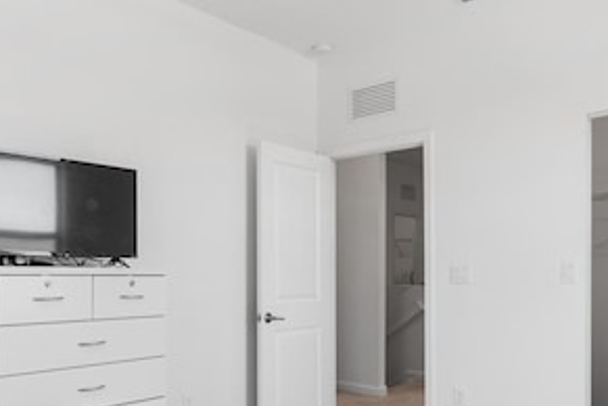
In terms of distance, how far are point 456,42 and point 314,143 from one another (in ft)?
3.88

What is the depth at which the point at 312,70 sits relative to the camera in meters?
4.64

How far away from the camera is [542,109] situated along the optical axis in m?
3.62

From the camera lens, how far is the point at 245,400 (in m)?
3.86

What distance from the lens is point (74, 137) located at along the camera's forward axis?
10.1ft

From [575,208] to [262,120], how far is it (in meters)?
1.96

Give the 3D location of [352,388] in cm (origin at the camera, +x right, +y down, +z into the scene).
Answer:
(46, 185, 608)

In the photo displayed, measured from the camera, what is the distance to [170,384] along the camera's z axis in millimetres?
3380

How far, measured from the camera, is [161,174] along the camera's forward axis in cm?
348

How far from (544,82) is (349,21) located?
121 centimetres

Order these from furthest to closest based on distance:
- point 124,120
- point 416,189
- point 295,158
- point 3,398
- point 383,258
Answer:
point 416,189 → point 383,258 → point 295,158 → point 124,120 → point 3,398

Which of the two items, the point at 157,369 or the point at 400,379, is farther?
the point at 400,379

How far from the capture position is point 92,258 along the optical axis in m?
2.86

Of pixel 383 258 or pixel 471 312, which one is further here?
pixel 383 258

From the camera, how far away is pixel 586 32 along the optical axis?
354 centimetres

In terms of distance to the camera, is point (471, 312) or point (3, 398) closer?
point (3, 398)

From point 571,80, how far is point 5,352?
123 inches

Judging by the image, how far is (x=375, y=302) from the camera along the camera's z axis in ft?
19.7

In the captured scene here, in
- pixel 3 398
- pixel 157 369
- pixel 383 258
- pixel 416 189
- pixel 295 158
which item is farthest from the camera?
pixel 416 189

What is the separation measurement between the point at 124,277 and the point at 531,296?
7.41 ft

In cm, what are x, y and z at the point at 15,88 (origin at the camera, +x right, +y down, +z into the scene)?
(-133, -52, 284)

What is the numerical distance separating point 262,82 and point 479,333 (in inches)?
83.0

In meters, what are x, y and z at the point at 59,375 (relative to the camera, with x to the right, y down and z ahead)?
(-0.96, 0.68, 2.32)
